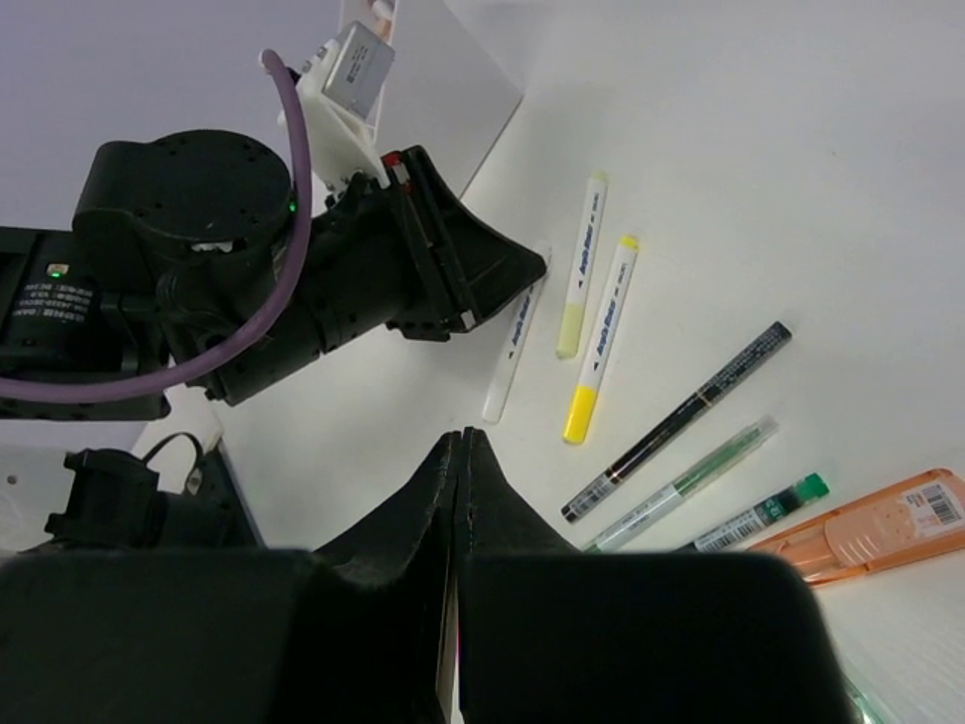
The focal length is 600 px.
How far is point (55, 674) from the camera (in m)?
0.030
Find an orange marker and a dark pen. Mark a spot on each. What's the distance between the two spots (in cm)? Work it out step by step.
Orange marker: pixel (882, 521), depth ≈ 21.3 cm
Dark pen: pixel (679, 421), depth ≈ 28.6 cm
Difference in the image plane ≈ 5.8 cm
Depth difference = 28.6 − 21.3 = 7.3 cm
Straight-line distance = √(difference in the image plane² + depth difference²) = √(5.8² + 7.3²) = 9.3 cm
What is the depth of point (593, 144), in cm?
39.6
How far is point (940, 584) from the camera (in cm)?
20.4
